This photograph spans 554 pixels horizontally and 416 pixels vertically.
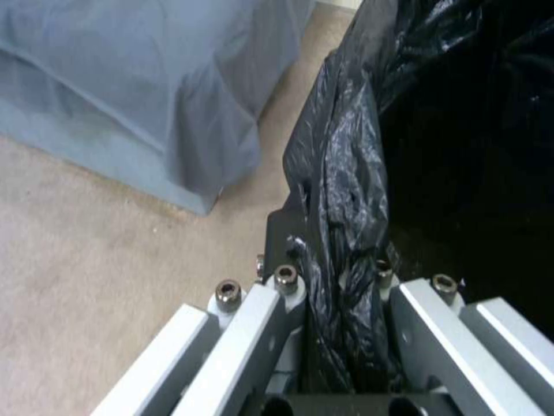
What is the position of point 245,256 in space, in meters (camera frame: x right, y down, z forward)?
(-0.061, 0.065, 0.547)

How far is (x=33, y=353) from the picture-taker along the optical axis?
0.481 m

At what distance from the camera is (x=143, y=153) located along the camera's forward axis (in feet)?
1.706

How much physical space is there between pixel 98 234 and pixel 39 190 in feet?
0.705

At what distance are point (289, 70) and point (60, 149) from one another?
0.612 m

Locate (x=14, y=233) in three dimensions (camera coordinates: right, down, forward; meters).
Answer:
(-0.571, 0.036, 0.606)

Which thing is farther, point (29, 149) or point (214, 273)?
point (29, 149)

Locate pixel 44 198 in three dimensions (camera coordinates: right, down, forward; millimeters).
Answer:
(-541, -23, 648)

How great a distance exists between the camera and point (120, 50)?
390 millimetres

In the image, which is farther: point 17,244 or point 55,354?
point 17,244

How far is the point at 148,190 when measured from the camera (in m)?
0.613

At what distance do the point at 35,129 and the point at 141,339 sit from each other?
1.570 feet

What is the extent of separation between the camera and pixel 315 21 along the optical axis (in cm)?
95.2

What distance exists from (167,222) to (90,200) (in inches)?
7.96

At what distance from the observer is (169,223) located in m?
0.593

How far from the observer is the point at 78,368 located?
0.465 metres

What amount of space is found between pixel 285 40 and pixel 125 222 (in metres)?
0.452

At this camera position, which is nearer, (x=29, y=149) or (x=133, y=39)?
(x=133, y=39)

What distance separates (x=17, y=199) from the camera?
65.3cm

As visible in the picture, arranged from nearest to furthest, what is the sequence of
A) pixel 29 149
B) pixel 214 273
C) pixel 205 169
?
pixel 205 169 → pixel 214 273 → pixel 29 149

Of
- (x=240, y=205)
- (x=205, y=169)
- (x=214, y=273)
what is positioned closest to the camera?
(x=205, y=169)

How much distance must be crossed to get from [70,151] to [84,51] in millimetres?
319

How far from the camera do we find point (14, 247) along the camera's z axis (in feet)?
1.934
